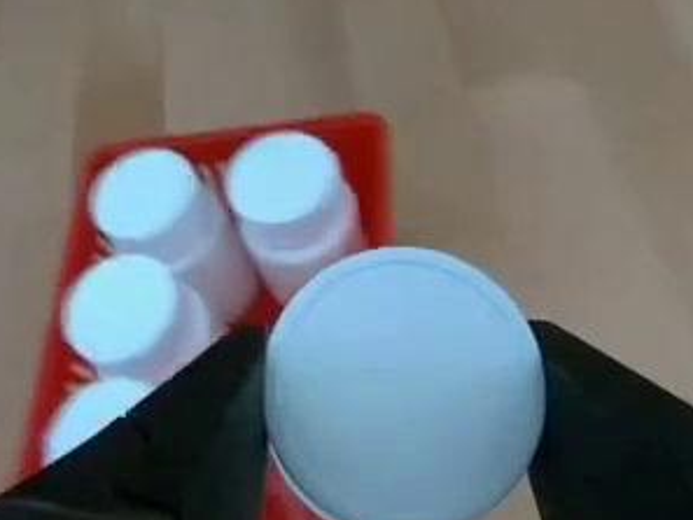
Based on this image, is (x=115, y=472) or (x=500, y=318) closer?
(x=115, y=472)

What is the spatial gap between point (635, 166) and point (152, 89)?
0.749 feet

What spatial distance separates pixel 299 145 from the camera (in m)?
0.24

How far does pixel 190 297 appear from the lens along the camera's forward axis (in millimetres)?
226

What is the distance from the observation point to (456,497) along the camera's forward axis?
0.289 feet

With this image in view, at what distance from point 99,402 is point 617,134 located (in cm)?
22.6

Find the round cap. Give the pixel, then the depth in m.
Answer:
(404, 390), 0.091 m

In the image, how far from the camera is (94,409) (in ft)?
0.70

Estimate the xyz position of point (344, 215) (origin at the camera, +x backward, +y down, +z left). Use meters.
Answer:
(-0.245, -0.015, 0.001)

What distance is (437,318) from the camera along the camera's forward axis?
0.09 metres

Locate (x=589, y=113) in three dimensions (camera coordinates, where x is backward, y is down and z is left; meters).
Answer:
(-0.318, -0.062, -0.102)

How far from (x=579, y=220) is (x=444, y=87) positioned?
0.09 metres

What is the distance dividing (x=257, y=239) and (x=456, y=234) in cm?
9.7

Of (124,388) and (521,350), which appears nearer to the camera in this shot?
(521,350)

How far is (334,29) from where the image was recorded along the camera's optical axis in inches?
14.49

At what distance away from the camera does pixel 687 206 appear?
0.955ft

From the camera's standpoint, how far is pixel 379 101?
0.34 meters

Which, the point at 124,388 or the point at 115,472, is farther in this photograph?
the point at 124,388
